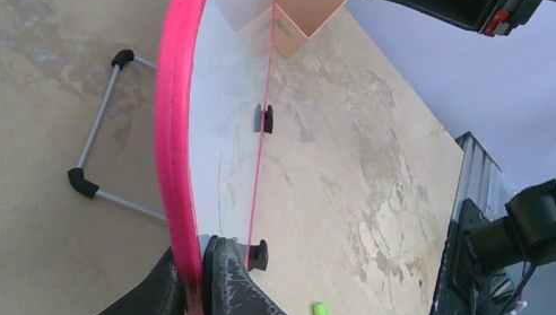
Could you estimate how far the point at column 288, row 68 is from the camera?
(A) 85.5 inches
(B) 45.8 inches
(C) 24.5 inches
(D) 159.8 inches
C
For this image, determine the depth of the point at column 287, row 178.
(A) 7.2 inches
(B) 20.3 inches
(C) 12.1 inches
B
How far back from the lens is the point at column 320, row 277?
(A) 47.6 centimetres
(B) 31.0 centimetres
A
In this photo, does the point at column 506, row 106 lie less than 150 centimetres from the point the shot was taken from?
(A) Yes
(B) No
A
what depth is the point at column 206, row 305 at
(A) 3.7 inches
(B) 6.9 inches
A
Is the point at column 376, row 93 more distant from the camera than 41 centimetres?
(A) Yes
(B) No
A
